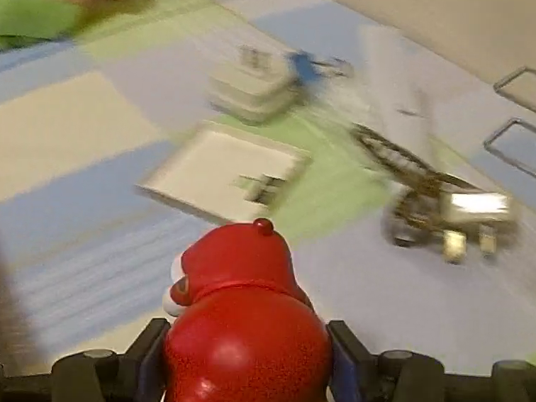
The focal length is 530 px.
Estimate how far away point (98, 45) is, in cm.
52.2
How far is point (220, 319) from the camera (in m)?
0.12
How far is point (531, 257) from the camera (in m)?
0.31
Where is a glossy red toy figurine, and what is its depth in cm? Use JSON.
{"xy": [247, 352], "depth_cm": 11.7}
